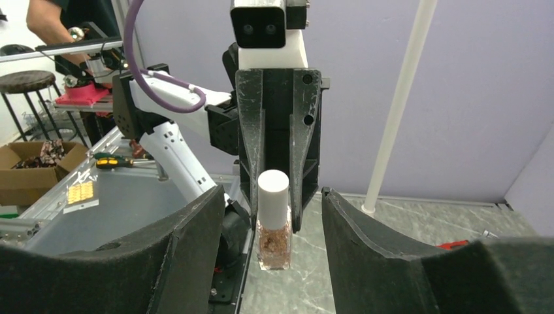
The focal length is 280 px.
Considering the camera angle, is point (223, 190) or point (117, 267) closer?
point (117, 267)

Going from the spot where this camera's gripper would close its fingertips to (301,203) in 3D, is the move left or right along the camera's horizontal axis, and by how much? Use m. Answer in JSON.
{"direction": "right", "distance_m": 0.020}

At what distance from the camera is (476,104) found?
0.686 meters

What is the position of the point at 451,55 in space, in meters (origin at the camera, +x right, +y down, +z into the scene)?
(0.378, -0.223, 0.629)

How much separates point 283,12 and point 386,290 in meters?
0.196

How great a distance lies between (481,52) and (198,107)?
628 millimetres

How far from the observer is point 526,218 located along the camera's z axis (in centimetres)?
74.4

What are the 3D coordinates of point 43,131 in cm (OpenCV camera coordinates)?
(-175.5, -18.0, 206.0)

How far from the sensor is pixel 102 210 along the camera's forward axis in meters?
0.725

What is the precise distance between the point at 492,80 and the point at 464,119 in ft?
0.348

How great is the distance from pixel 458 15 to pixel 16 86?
2.400 metres

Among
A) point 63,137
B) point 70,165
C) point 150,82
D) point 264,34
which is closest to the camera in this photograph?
point 264,34

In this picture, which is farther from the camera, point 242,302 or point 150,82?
point 242,302

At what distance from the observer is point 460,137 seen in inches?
29.02

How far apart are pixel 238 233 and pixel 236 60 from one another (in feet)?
1.185

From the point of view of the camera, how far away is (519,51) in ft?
2.014

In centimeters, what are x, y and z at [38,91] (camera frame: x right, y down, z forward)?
(-180.8, -47.3, 208.2)

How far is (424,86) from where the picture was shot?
670mm

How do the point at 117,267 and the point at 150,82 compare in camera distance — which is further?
the point at 150,82

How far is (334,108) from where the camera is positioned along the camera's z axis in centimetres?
72.0

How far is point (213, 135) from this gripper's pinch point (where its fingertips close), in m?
0.249

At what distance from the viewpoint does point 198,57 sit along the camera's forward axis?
67.4 cm

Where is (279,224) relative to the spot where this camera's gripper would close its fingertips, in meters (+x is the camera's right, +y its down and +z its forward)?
(0.005, 0.018, 0.005)

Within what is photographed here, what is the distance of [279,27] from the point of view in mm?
213

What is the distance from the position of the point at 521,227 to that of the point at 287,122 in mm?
802

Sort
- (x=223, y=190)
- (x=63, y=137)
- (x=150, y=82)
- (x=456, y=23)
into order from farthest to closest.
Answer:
(x=63, y=137)
(x=456, y=23)
(x=150, y=82)
(x=223, y=190)

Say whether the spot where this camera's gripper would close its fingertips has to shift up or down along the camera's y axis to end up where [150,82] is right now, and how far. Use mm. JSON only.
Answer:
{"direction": "up", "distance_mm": 132}
